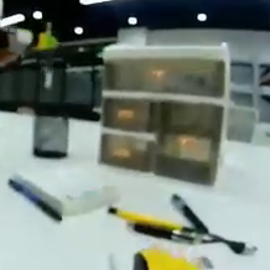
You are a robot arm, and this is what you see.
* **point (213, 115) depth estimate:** 16.1 in.
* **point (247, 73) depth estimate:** 186.8 in.
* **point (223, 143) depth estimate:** 16.5 in.
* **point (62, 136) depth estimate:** 21.3 in.
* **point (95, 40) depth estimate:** 214.2 in.
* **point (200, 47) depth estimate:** 15.9 in.
